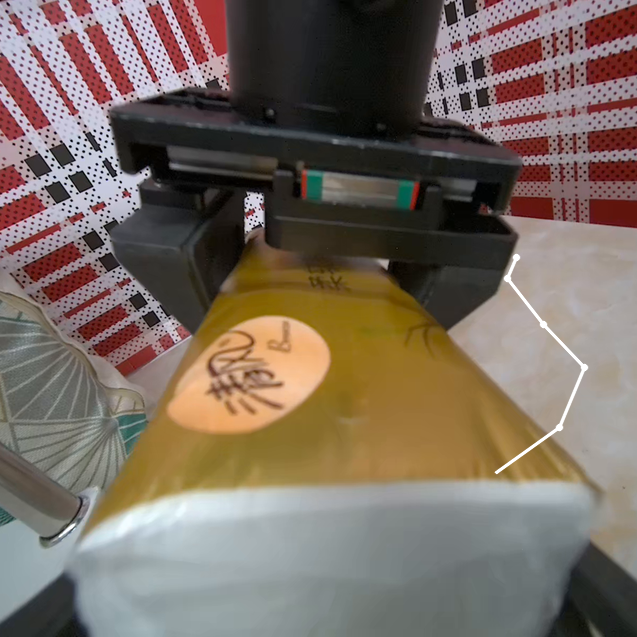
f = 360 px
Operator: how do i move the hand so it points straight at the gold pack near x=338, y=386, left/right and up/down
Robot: 0.000 m to the left, 0.050 m up.
